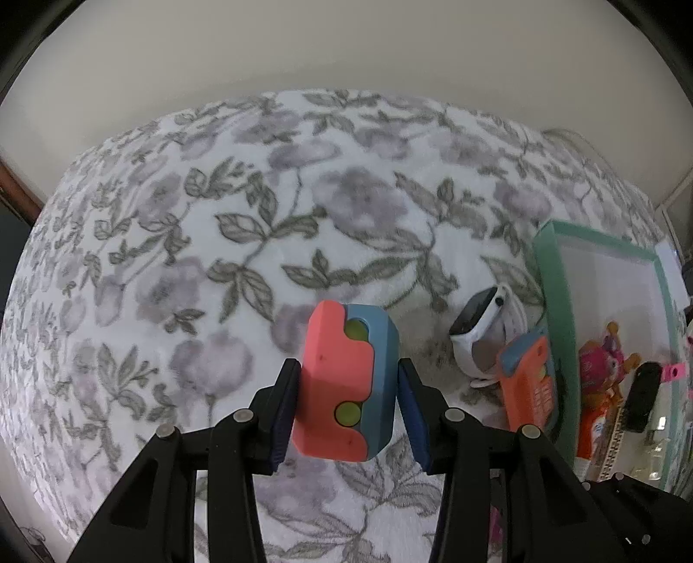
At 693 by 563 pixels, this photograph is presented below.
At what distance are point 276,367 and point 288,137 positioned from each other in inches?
8.59

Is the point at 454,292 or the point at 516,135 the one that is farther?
the point at 516,135

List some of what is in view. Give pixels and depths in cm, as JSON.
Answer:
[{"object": "floral blanket", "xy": [216, 260], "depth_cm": 18.4}, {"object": "pink-and-blue toy block", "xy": [344, 385], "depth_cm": 10.8}]

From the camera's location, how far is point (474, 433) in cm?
6.9

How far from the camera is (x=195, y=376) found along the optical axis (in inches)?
6.09

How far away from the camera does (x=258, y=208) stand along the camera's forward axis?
19.9cm

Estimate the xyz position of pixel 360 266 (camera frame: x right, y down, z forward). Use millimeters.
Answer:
(10, -21, 178)

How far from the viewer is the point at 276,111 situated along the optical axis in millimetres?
251

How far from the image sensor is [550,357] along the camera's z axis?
11.9 centimetres

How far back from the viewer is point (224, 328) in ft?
0.545

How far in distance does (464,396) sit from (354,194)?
0.544 ft

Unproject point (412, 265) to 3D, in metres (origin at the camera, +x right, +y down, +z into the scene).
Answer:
(0.045, -0.022, 0.177)

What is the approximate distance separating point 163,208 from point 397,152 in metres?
0.233

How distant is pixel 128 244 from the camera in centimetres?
19.8

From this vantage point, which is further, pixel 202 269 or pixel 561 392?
pixel 202 269

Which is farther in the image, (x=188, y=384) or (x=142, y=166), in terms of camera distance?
(x=142, y=166)

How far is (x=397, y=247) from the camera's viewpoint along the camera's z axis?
18.2 cm

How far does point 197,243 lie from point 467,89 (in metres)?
0.373
